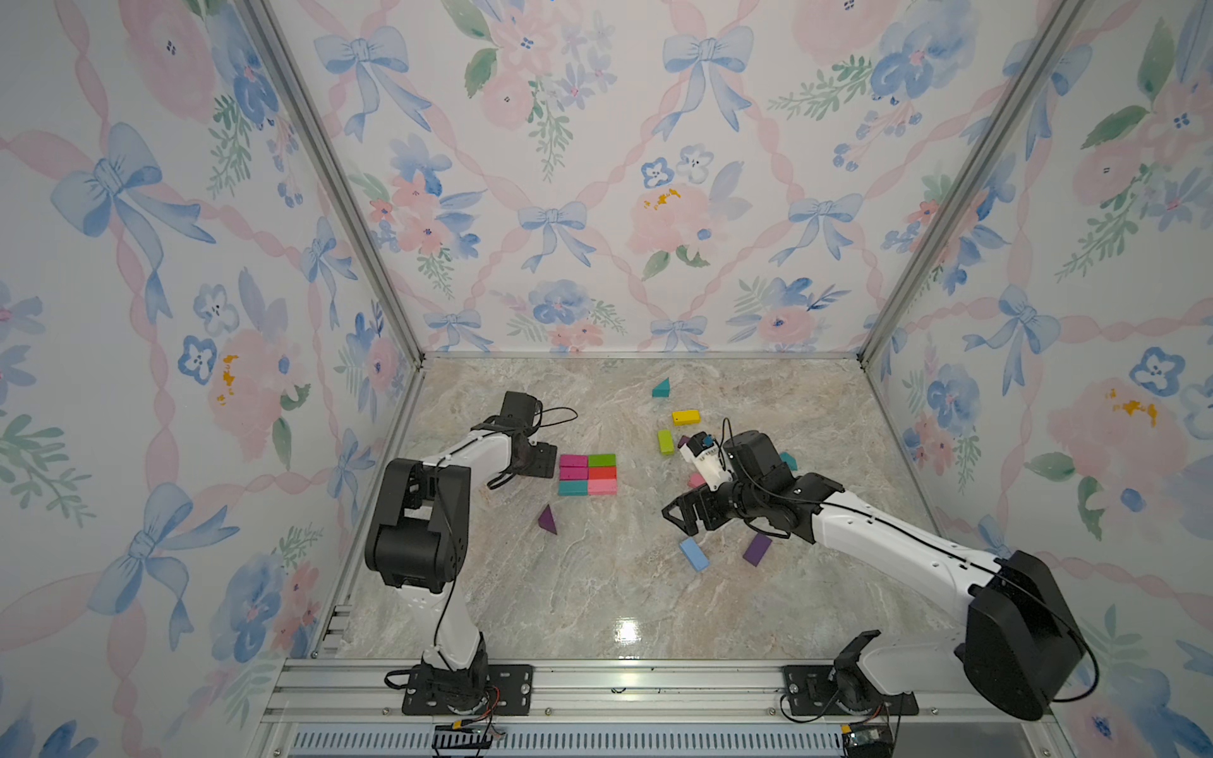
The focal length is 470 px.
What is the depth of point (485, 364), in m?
1.217
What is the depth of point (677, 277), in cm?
109.3
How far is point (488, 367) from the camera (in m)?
1.211
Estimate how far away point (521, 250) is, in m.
1.036
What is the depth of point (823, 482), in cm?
61.9
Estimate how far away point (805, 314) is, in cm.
117.4
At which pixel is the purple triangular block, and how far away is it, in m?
(546, 520), 0.923 m
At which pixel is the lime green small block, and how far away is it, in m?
(666, 438), 1.063 m
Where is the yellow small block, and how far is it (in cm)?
(680, 419), 109.8 cm
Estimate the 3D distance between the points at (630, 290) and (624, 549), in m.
0.591
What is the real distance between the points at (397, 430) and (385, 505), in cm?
68.7
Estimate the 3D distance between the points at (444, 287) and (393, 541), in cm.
75.3
